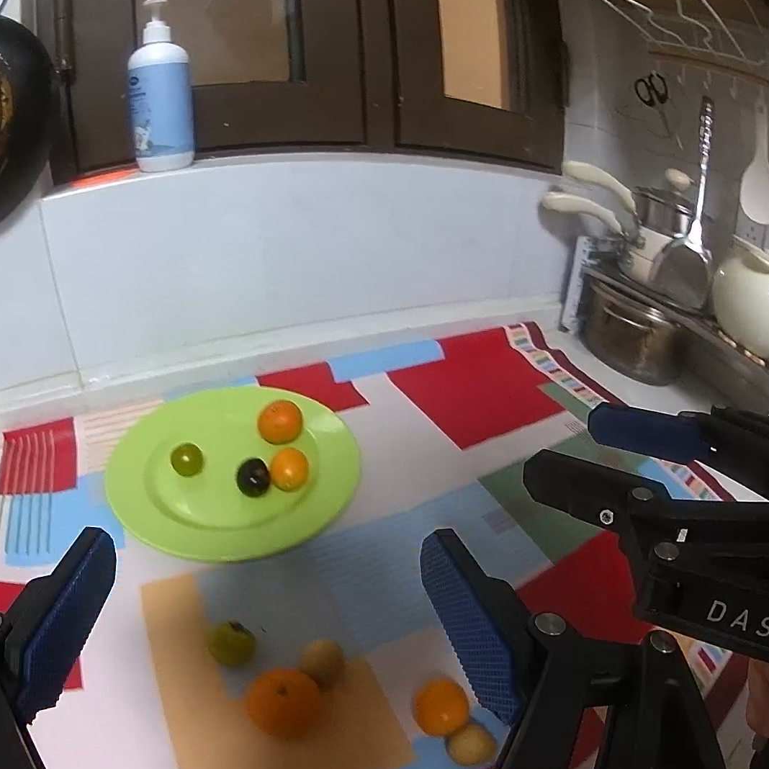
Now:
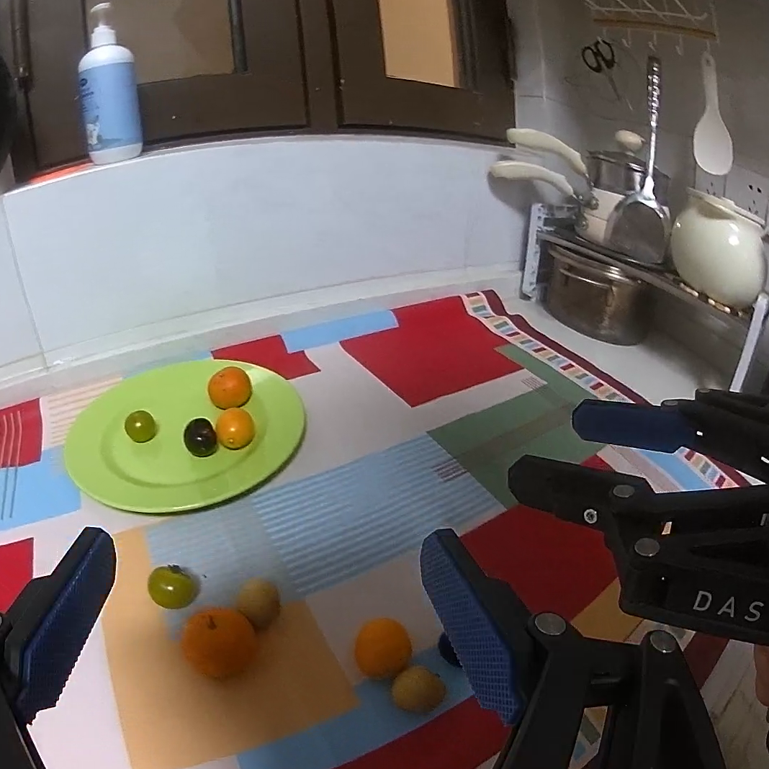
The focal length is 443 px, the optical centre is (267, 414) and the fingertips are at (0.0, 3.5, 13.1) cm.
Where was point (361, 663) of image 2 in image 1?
[421, 721]
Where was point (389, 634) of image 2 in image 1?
[449, 695]
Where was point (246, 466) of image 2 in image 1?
[302, 512]
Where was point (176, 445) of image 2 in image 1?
[226, 483]
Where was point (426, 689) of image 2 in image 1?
[482, 746]
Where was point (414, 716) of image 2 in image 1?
out of view
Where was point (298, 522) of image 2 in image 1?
[356, 574]
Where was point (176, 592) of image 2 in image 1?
[237, 650]
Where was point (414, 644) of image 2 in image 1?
[470, 703]
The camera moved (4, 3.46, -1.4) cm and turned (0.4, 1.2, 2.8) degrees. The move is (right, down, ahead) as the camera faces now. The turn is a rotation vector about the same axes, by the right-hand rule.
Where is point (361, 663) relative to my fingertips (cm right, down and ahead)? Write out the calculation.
Match in image 1: (421, 721)
Lens distortion: too large to triangulate
Depth ~ 19.8 cm
Right of the camera ~ 4.8 cm
Down from the camera ~ 12.8 cm
From the fingertips = (right, down, depth) - fingertips = (4.8, 12.8, 19.8) - (0.0, 3.5, 13.1) = (4.8, 9.3, 6.7) cm
Would closing now pinch that exact spot? no
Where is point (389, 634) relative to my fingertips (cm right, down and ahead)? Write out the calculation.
Match in image 1: (449, 695)
Lens distortion: too large to triangulate
Depth ~ 20.1 cm
Right of the camera ~ 6.2 cm
Down from the camera ~ 11.3 cm
From the fingertips = (right, down, depth) - fingertips = (6.2, 11.3, 20.1) - (0.0, 3.5, 13.1) = (6.2, 7.8, 7.0) cm
Would closing now pinch that exact spot? no
